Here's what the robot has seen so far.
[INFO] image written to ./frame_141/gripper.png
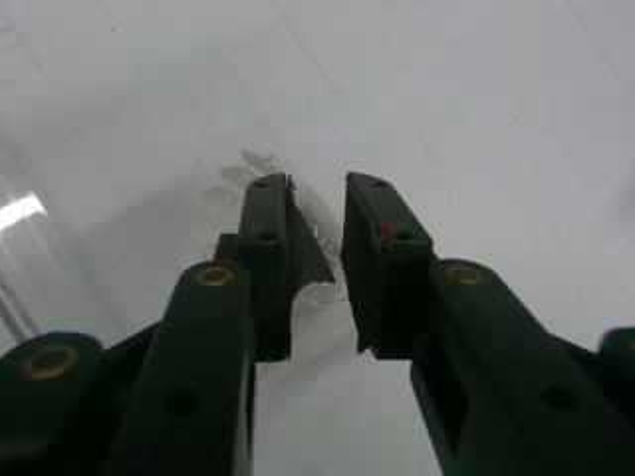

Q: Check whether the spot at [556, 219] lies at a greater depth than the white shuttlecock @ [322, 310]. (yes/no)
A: Yes.
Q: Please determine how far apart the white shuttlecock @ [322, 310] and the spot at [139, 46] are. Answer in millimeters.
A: ~123 mm.
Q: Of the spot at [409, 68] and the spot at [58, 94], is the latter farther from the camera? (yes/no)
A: No.
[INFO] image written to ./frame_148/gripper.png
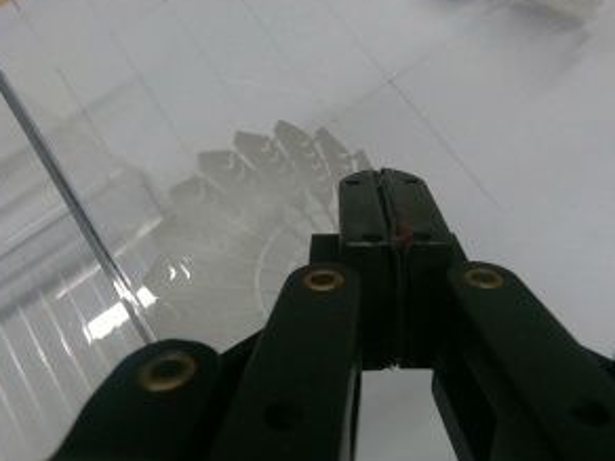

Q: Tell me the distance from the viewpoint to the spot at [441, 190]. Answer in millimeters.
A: ~185 mm.
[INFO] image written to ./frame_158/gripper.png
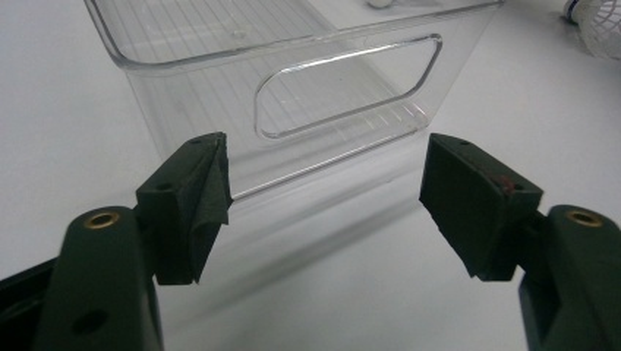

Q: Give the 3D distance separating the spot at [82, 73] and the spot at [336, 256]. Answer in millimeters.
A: ~184 mm.
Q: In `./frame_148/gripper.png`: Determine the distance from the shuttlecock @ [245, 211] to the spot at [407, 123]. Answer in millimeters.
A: ~79 mm.
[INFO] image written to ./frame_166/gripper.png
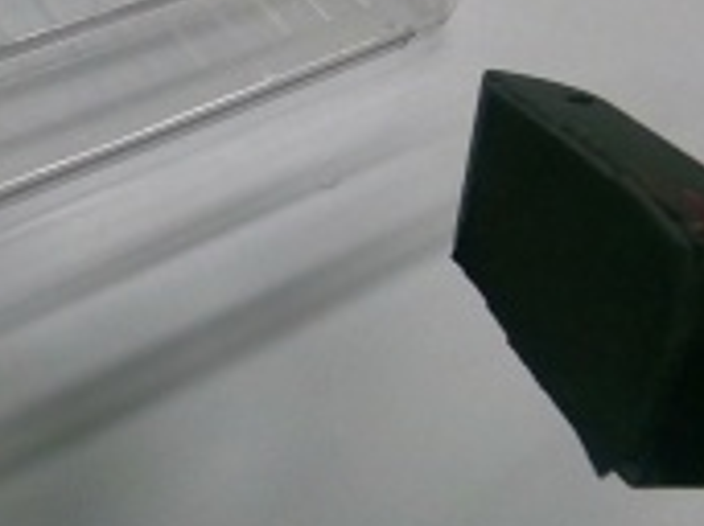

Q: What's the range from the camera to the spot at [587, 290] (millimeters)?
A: ~93 mm.
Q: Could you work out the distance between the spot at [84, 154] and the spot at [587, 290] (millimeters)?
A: ~95 mm.
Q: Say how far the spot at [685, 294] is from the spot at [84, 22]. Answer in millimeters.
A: ~121 mm.
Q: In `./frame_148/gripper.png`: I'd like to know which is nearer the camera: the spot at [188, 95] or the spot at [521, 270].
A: The spot at [521, 270].
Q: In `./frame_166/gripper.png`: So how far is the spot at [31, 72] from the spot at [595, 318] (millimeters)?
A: ~114 mm.
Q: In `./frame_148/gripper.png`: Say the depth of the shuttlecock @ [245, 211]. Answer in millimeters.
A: ~198 mm.
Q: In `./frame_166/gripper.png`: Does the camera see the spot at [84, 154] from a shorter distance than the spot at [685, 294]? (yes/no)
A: No.
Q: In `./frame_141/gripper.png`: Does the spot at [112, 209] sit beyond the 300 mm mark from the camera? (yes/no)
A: No.
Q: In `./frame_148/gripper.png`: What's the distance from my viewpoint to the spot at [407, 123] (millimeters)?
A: ~195 mm.
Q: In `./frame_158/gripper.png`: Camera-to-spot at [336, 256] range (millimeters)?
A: ~144 mm.
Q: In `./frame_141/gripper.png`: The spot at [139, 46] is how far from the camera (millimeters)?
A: ~161 mm.
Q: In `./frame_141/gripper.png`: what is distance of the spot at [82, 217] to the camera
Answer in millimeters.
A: ~149 mm.
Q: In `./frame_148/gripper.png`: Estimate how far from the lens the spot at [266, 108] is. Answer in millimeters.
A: ~208 mm.
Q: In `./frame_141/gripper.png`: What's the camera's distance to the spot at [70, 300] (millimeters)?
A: ~145 mm.
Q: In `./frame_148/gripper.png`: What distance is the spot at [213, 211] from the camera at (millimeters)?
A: ~200 mm.
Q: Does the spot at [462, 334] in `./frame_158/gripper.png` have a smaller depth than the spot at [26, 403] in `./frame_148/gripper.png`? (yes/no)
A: Yes.
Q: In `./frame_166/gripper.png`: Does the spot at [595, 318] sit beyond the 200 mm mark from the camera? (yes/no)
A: No.
